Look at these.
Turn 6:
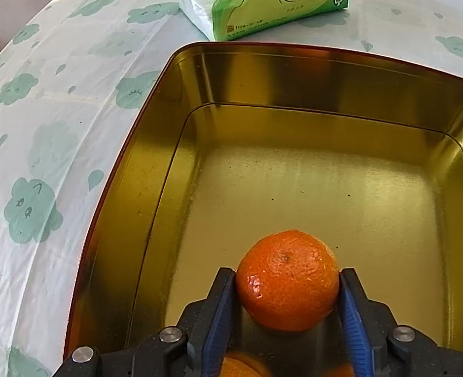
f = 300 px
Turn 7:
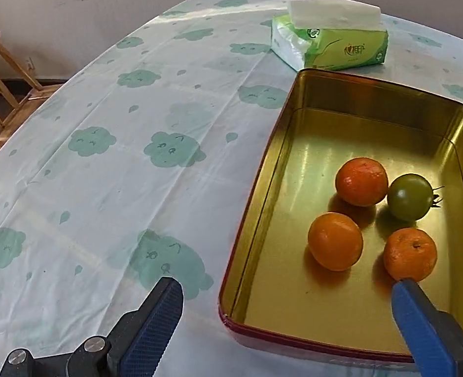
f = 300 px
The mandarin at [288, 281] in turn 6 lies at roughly 10 centimeters from the camera.
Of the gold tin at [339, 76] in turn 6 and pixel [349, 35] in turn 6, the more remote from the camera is pixel [349, 35] in turn 6.
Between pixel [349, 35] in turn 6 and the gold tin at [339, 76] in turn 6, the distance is 11 centimeters.
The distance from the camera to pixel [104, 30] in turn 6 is 27 centimeters.
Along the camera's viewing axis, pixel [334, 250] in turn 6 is 14 centimeters out.
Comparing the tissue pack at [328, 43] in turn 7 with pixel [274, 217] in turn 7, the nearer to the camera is pixel [274, 217] in turn 7.
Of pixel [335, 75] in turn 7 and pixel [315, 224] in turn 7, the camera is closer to pixel [315, 224] in turn 7.
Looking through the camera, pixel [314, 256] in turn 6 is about 10 centimeters away.
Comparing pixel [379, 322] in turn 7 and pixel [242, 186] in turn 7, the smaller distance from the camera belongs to pixel [379, 322] in turn 7.
